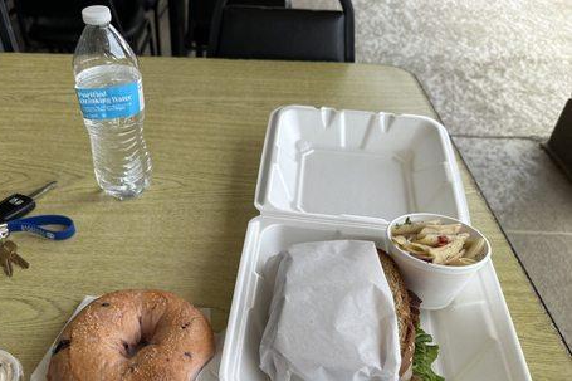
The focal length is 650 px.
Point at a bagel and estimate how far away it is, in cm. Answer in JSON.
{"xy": [130, 356], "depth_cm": 49.7}
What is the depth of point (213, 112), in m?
0.790
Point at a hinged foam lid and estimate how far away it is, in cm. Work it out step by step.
Location: (356, 166)
Endpoints: (260, 161), (459, 176)
Size in the image = sqrt((459 - 260)^2 + (176 - 161)^2) = 200 px
Actual size: about 21.7 cm
Distance from the camera = focal length * actual size / size in the image = 650 * 21.7 / 200 = 70.5 cm
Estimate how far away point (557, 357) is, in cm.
51.7
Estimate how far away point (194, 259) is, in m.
0.592
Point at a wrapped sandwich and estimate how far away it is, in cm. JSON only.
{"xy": [346, 328], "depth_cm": 47.1}
